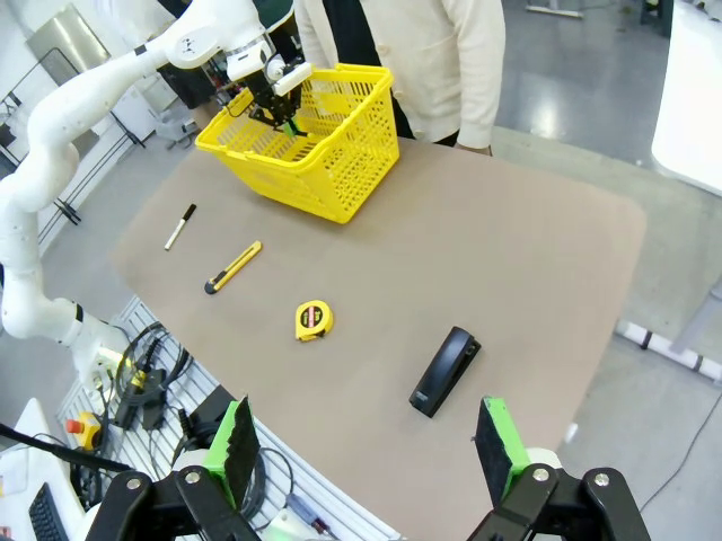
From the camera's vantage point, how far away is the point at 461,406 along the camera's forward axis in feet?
1.641

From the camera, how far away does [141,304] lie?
41.97 inches

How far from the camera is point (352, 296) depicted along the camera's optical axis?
2.130 feet

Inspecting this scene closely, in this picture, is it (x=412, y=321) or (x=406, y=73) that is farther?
(x=406, y=73)

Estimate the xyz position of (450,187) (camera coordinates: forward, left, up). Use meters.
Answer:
(0.695, -0.157, 0.163)

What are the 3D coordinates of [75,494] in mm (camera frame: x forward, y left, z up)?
(758, 730, -545)

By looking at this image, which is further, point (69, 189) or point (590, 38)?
point (69, 189)

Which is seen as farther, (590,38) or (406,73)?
(590,38)

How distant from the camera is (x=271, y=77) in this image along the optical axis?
653 millimetres

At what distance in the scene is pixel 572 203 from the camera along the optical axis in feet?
1.931

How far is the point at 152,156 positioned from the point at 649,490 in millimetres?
4289

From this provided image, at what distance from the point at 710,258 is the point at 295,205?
1.650 m

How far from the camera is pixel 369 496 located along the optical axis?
47.6 centimetres

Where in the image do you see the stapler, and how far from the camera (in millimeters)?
[446,370], 487 millimeters

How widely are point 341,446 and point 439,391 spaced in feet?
0.520

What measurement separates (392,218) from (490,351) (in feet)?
0.979

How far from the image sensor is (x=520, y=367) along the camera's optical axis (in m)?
0.497

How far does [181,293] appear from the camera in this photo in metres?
0.813
